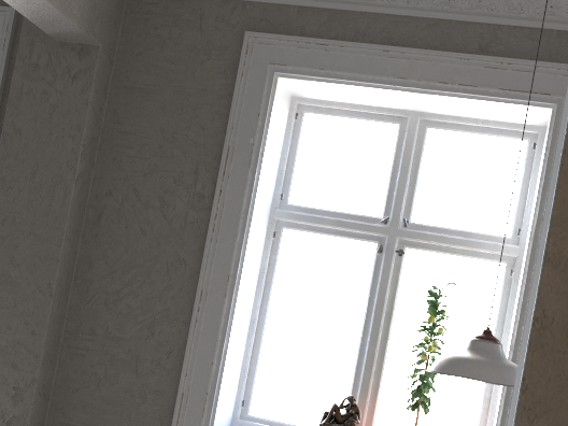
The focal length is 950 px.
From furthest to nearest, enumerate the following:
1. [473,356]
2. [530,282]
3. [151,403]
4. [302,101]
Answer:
[302,101] > [151,403] > [530,282] > [473,356]

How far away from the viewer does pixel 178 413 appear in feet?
15.6

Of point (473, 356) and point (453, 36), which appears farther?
point (453, 36)

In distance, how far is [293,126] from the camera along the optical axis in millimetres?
5295

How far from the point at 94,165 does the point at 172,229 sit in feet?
1.87

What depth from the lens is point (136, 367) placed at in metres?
4.87

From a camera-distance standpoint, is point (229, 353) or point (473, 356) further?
point (229, 353)

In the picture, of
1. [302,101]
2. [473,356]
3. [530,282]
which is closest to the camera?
[473,356]

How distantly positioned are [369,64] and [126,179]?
138 cm

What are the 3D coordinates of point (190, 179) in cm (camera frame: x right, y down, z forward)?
(-49, -17, 497)

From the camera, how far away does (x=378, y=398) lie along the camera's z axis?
5002 mm

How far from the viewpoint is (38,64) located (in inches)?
197

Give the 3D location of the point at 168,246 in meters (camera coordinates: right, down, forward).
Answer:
(-0.60, 0.18, 4.93)

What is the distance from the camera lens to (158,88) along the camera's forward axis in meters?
5.07

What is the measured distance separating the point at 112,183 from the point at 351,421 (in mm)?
1765

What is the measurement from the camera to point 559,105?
4634 mm

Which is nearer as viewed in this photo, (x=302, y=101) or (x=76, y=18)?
(x=76, y=18)

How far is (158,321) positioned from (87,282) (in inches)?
17.8

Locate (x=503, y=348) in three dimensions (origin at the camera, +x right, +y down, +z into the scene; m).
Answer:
(1.12, 0.69, 4.89)

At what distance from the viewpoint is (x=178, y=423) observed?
4747 mm

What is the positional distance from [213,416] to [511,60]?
7.43 feet

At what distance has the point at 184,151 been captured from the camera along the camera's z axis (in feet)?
16.4

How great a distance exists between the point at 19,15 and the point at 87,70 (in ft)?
2.20
